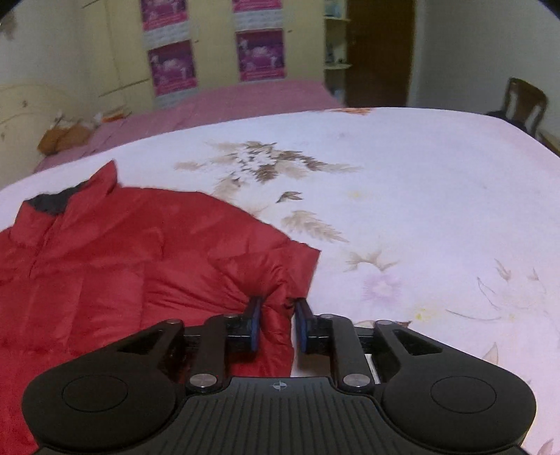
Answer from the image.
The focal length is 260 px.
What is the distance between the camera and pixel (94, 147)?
Roughly 118.1 centimeters.
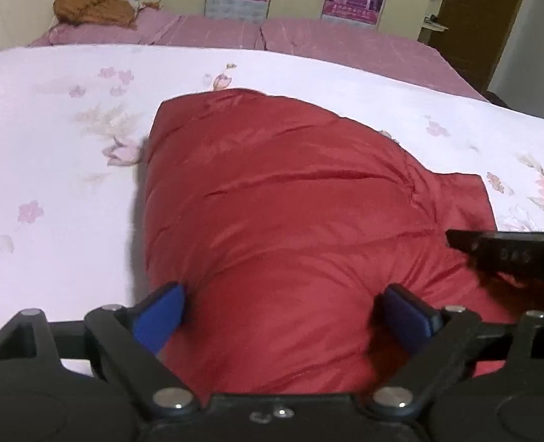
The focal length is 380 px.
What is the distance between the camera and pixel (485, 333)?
Roughly 8.7 centimeters.
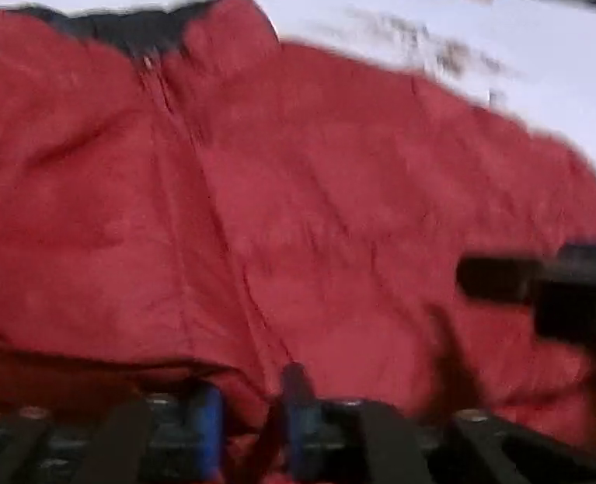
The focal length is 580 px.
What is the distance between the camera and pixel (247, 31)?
Roughly 32.4 centimeters.
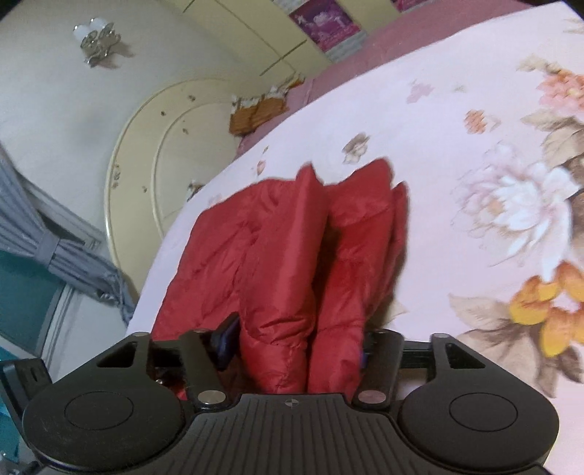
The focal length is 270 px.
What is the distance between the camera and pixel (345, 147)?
Roughly 31.8 centimeters.
